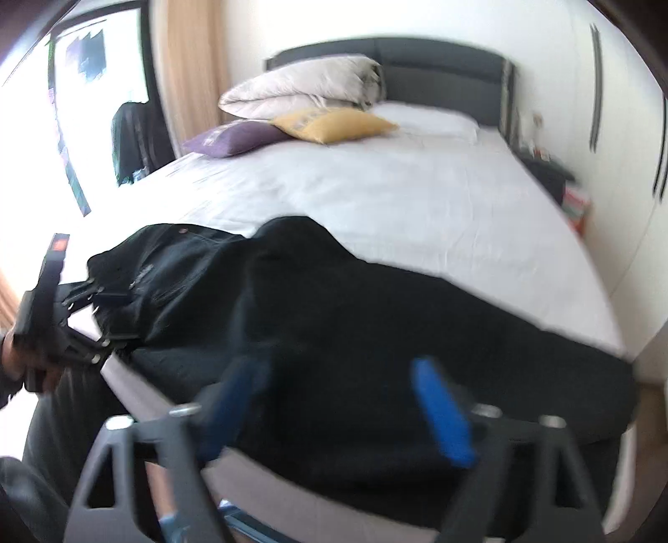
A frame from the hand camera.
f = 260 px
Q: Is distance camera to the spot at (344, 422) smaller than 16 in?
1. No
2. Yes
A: 2. Yes
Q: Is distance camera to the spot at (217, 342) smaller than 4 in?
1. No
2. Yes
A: 1. No
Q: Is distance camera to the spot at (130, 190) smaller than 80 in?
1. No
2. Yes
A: 2. Yes
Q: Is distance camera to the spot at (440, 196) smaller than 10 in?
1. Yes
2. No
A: 2. No
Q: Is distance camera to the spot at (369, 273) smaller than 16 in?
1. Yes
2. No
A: 1. Yes
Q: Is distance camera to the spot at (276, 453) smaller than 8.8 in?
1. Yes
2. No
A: 1. Yes
